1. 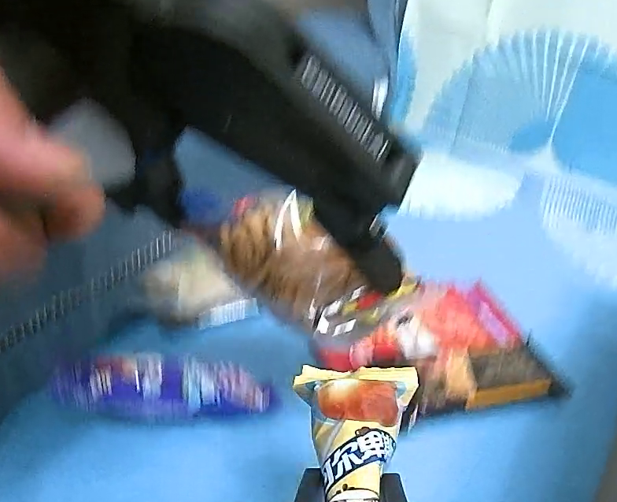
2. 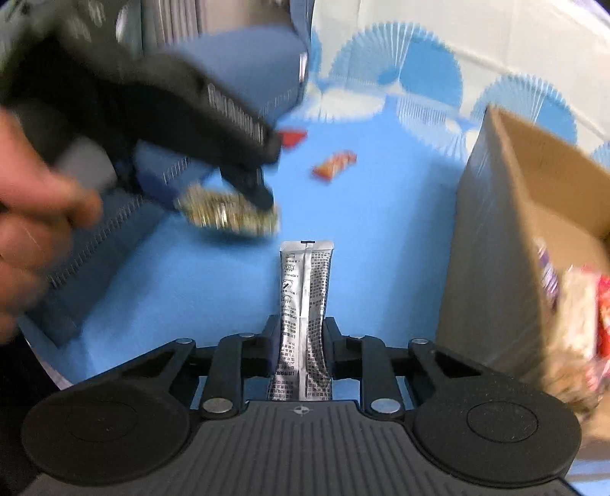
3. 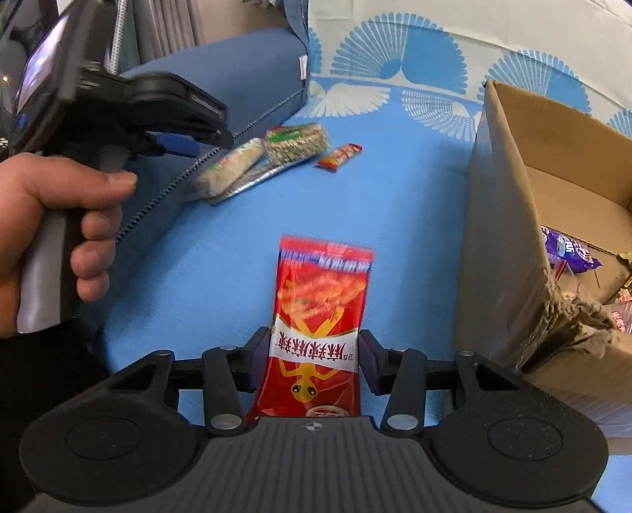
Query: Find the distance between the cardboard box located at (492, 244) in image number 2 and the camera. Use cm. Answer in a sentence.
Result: Measured from the camera, the cardboard box located at (492, 244) in image number 2 is 15.1 cm away.
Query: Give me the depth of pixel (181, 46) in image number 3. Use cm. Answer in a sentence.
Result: Pixel (181, 46) in image number 3 appears at a camera distance of 69.6 cm.
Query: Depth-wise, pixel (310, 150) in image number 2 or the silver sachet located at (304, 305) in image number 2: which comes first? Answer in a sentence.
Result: In the comparison between pixel (310, 150) in image number 2 and the silver sachet located at (304, 305) in image number 2, the closer to the camera is the silver sachet located at (304, 305) in image number 2.
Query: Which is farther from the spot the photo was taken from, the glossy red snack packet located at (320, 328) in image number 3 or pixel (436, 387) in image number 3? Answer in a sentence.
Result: When the glossy red snack packet located at (320, 328) in image number 3 and pixel (436, 387) in image number 3 are compared by camera distance, the farther is the glossy red snack packet located at (320, 328) in image number 3.
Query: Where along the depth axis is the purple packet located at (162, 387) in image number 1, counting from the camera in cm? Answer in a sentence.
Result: The camera is separated from the purple packet located at (162, 387) in image number 1 by 29.4 cm.
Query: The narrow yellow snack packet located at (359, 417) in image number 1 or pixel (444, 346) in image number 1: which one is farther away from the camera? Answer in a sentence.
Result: Of the narrow yellow snack packet located at (359, 417) in image number 1 and pixel (444, 346) in image number 1, the more distant from the viewpoint is pixel (444, 346) in image number 1.
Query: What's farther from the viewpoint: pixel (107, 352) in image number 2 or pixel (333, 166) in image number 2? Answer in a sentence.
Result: Between pixel (333, 166) in image number 2 and pixel (107, 352) in image number 2, the one that lies farther from the camera is pixel (333, 166) in image number 2.
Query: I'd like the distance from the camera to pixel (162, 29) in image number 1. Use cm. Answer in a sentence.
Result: The depth at pixel (162, 29) in image number 1 is 14.0 cm.
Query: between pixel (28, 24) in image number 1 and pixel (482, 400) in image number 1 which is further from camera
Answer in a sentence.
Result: Between pixel (28, 24) in image number 1 and pixel (482, 400) in image number 1, the more distant from the lens is pixel (482, 400) in image number 1.
